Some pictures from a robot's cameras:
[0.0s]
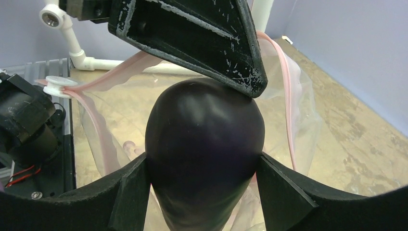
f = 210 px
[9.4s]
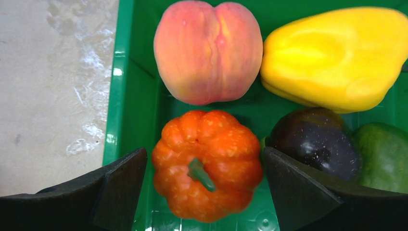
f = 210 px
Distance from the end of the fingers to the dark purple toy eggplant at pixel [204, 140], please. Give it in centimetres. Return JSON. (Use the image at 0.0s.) {"value_cm": 4.6}
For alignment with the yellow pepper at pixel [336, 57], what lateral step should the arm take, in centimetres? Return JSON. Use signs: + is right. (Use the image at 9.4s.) {"right_cm": 8.5}
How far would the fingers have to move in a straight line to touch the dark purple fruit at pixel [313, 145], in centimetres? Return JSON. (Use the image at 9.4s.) {"value_cm": 7.0}
